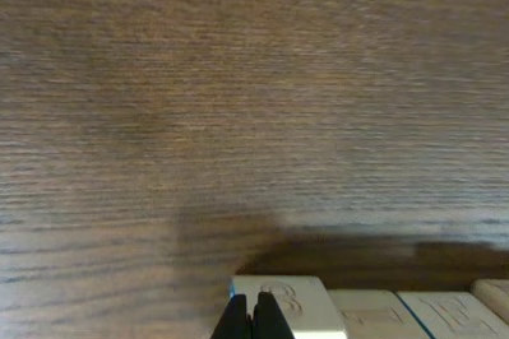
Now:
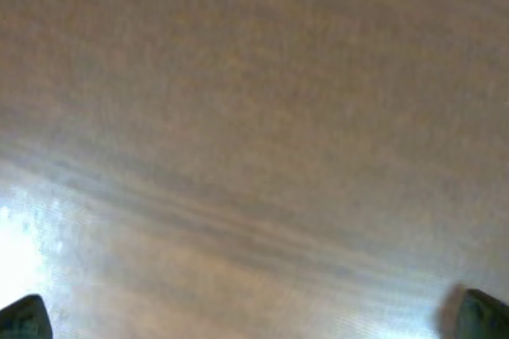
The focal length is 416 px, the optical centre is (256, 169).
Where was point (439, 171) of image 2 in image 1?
[33, 16]
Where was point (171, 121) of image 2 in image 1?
out of view
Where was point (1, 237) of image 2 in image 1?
out of view
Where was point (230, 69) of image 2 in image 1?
out of view
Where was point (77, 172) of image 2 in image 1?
out of view
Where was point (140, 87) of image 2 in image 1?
out of view
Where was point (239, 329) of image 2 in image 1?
out of view
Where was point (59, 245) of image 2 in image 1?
out of view
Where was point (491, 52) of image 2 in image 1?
out of view
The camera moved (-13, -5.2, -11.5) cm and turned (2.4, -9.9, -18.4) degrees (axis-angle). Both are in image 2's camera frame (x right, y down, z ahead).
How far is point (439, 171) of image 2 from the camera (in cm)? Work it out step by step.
Match in image 1: (33, 16)
Lens distortion: small
With the camera's turn undone = (33, 16) rotated by (-2.4, 9.9, 18.4) degrees = (171, -3)
Parallax in x = 171 - 439 = -268 px
Pixels from centre = 171 - 256 = -85 px
Depth = (focal length * move right - pixels from centre * move ahead) / parallax = (416 * (-13) - (-85) * (-11.5)) / (-268) = (-5408 - 977.5) / (-268) = -6385.5 / (-268) = 23.8 cm
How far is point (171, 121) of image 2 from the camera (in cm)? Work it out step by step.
Match in image 1: out of view, so can't triangulate
Estimated depth ≈ 24.8 cm
